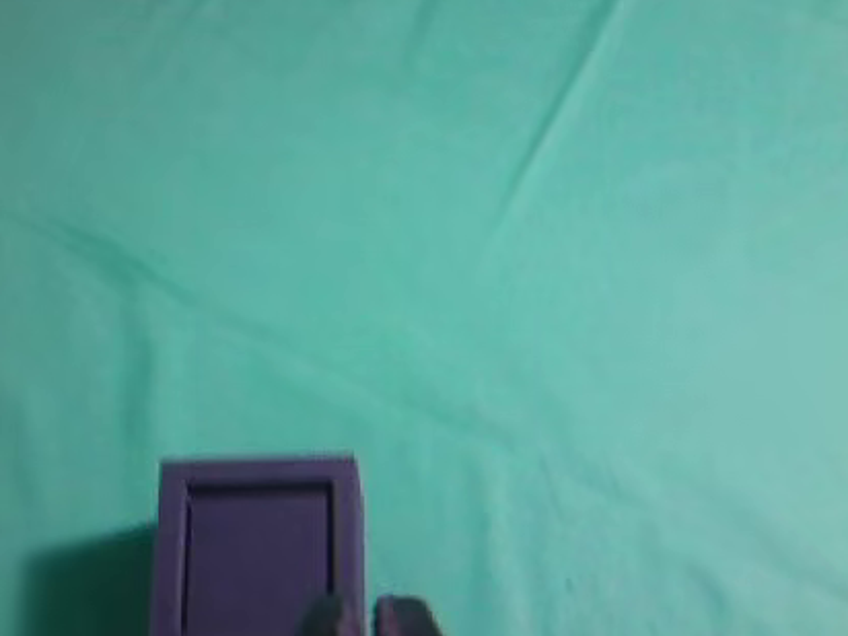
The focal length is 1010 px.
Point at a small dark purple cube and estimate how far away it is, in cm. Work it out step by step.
Location: (258, 538)
Edge pixels: (155, 559), (363, 559)
Apparent size = 363 - 155 = 208 px
True size ≈ 8.3 cm
Distance = focal length · true size / apparent size = 1010 · 8.3 / 208 = 40.3 cm
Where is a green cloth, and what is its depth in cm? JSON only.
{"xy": [610, 227], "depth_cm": 55.0}
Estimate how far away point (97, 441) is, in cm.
51.5
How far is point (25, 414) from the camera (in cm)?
52.3
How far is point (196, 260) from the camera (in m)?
0.56
